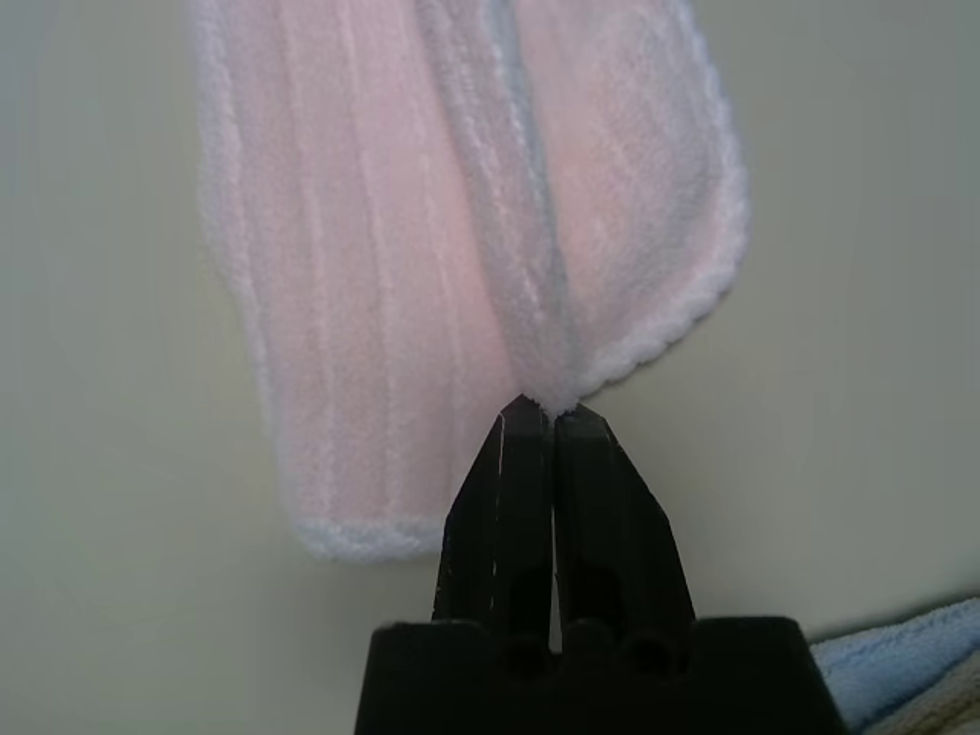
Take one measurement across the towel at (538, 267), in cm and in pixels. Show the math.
Actual size ≈ 14.5 cm
Edge pixels: (228, 282), (739, 258)
Apparent size = √((739 - 228)² + (282 - 258)²) = 512 px
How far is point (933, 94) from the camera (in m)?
0.213
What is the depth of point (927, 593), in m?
0.209
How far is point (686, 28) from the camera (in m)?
0.175
